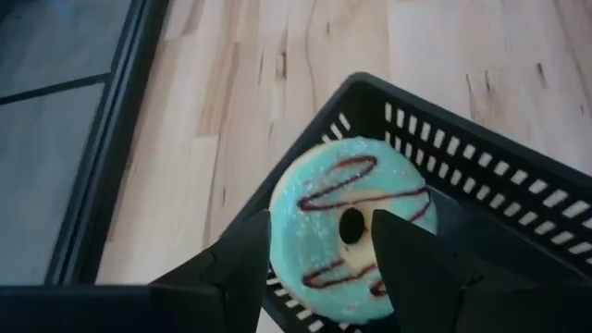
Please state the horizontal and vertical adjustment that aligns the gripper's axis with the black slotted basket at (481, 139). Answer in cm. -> In gripper coordinates, pointing the fingers straight at the black slotted basket at (481, 139) calls for a shift of 6.3 cm to the right and 2.6 cm up.
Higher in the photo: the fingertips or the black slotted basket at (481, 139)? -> The black slotted basket at (481, 139) is higher in the photo.
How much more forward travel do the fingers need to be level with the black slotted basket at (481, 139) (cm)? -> The black slotted basket at (481, 139) is 2.0 cm ahead.
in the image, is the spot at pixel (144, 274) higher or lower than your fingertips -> In the image, the spot at pixel (144, 274) appears lower than the fingertips.
